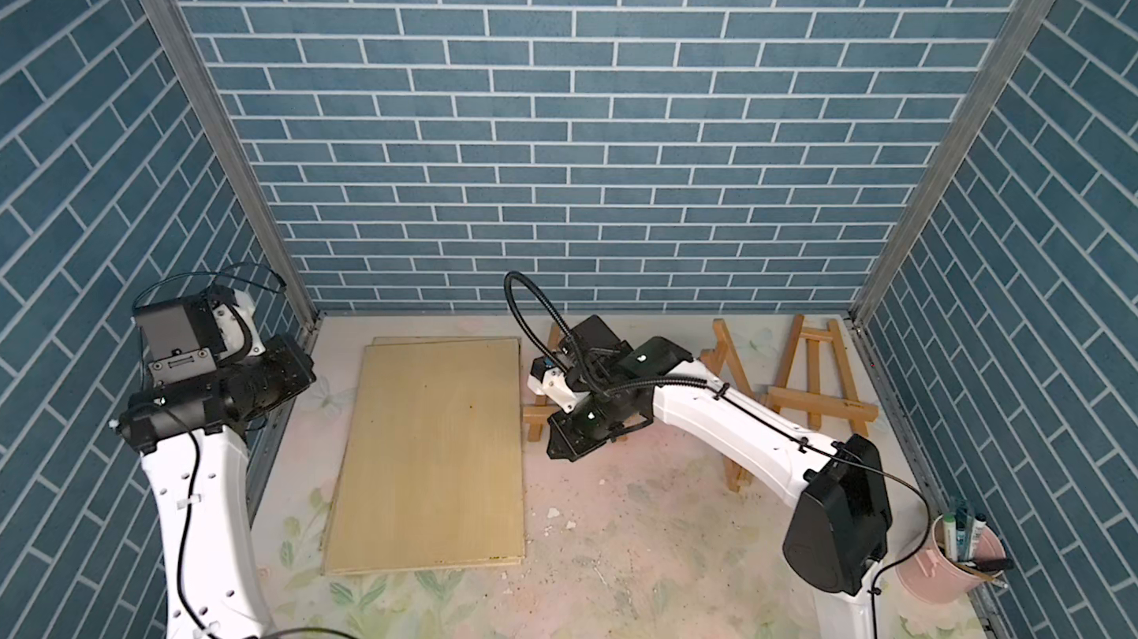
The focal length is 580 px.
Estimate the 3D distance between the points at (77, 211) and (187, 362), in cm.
32.0
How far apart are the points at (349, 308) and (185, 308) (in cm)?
75.3
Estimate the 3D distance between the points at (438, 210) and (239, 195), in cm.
34.1
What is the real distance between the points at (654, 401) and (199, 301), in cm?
45.9
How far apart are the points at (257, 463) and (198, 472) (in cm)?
68.5
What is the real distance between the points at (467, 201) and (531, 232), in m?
0.132
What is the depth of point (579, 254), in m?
1.154
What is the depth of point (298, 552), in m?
0.907
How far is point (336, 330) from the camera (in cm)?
121.7
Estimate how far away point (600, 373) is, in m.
0.682
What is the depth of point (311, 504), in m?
0.959
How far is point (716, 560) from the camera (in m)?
0.902
